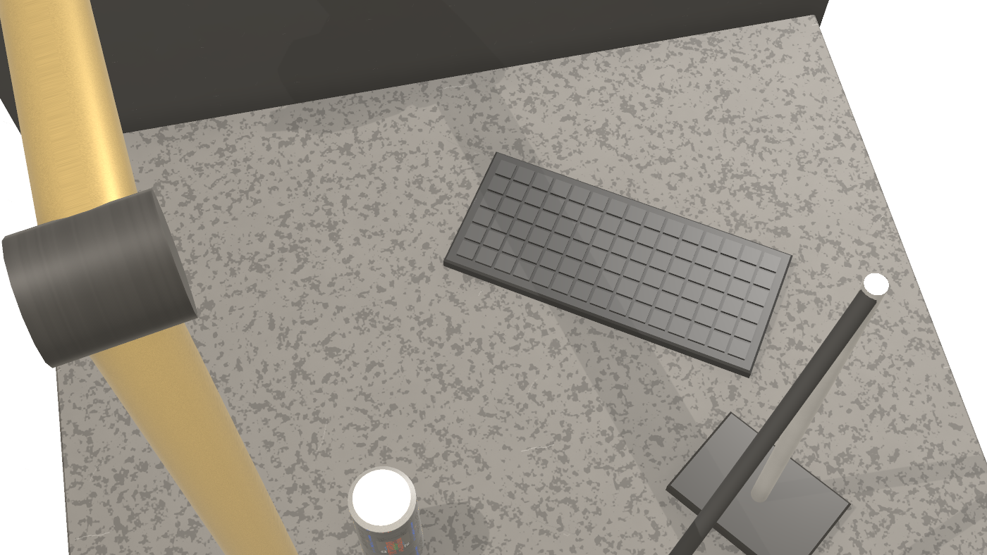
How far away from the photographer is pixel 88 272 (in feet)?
1.626

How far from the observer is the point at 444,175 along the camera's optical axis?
4.420 feet

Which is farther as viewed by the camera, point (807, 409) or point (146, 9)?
point (146, 9)

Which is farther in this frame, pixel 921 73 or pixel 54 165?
pixel 921 73

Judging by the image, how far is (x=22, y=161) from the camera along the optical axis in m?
2.368

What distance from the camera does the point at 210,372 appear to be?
125.5cm

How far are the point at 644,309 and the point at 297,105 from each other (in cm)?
40.9

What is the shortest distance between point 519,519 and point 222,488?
0.523 metres

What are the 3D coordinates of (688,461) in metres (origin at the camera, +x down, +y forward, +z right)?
(0.161, 1.201, 0.170)

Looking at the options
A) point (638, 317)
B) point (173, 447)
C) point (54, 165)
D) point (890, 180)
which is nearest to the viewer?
point (54, 165)

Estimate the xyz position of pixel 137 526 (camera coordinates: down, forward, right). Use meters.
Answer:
(0.215, 1.191, -0.308)

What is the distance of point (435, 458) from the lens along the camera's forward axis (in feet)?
3.995

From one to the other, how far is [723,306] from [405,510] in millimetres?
379

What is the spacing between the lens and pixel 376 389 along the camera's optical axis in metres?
1.247

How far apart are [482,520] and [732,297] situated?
1.016 ft

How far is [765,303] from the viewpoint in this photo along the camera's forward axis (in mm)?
1269

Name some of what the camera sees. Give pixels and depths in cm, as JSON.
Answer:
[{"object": "keyboard", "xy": [620, 263], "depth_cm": 128.4}]

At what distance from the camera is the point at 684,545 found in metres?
0.907
